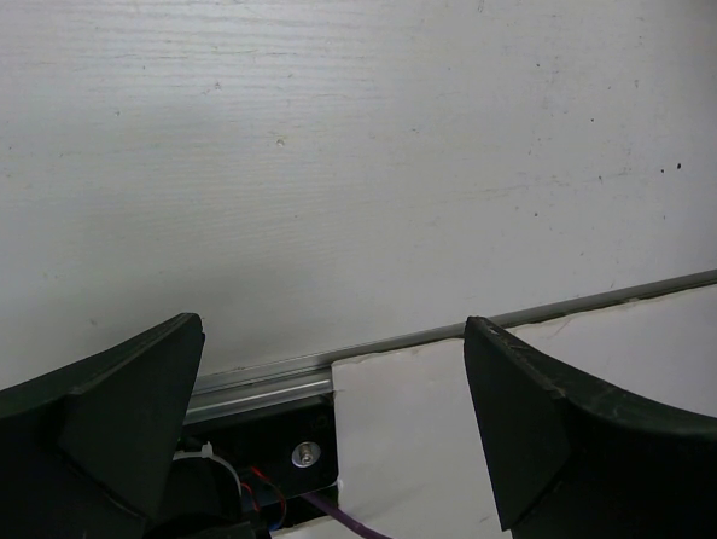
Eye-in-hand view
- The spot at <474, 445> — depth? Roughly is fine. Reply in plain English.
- The distance between the lens and the spot at <474, 445> is 373 millimetres.
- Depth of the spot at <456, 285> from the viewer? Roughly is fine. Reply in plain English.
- Relative to the camera, the spot at <456, 285> sits at a depth of 326 millimetres.
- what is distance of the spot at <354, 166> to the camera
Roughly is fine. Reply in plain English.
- The spot at <354, 166> sits 275 millimetres from the camera.
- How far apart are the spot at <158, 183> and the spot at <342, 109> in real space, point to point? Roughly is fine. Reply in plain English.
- Straight-line distance, the spot at <158, 183> to the spot at <342, 109>: 106 millimetres.
